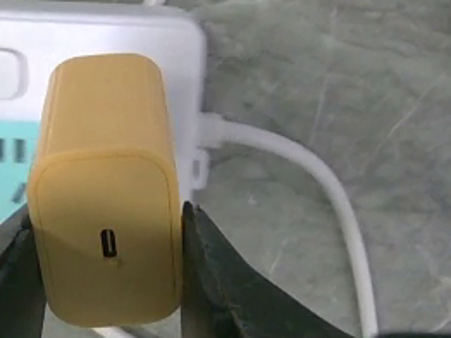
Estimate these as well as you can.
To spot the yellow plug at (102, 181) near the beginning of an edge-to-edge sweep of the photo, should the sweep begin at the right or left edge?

left

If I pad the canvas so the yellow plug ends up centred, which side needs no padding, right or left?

right

